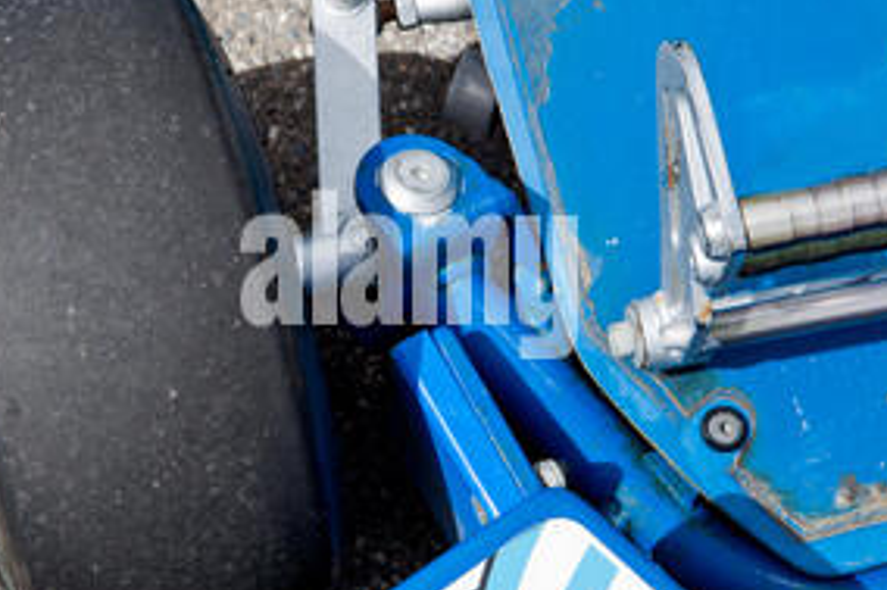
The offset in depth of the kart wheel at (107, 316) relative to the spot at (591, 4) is -13.6 centimeters.
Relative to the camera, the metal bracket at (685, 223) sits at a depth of 85.2 centimeters.
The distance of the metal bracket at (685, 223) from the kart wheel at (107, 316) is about 21.6 centimeters.
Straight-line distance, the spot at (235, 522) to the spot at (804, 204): 24.4 centimeters.
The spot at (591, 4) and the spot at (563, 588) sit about 28.5 centimeters from each other.
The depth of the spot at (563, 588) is 80.0 centimeters.
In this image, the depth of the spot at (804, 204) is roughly 79.8 centimeters.
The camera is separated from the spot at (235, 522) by 86.6 centimeters.
